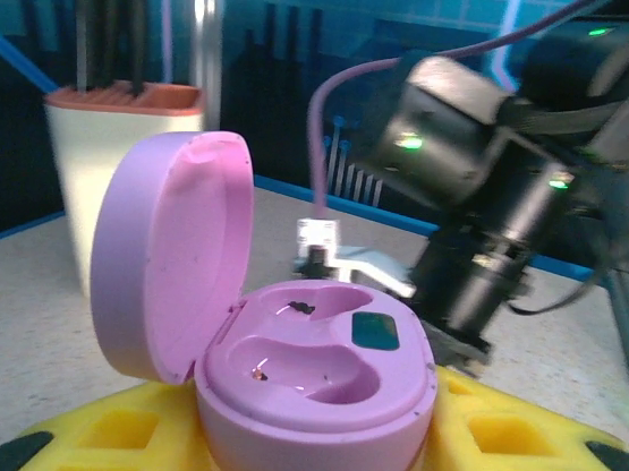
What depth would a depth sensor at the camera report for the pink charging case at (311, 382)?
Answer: Depth: 7.2cm.
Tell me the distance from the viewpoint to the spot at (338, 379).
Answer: The spot at (338, 379) sits about 7.2cm away.
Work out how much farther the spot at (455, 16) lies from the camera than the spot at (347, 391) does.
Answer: Around 55.7cm, I think.
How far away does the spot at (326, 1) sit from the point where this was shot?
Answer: Somewhere near 69.5cm.
